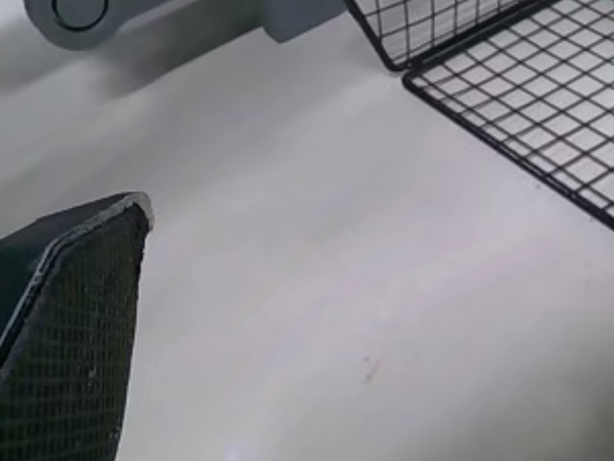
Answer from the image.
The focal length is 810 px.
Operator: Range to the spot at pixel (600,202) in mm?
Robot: 266
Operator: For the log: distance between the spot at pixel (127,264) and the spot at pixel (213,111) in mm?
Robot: 273
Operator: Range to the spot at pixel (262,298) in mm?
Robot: 267
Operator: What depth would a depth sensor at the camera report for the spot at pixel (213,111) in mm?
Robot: 361
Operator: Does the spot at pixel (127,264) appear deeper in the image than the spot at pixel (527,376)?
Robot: No.
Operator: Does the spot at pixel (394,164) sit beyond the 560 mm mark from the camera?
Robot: No.
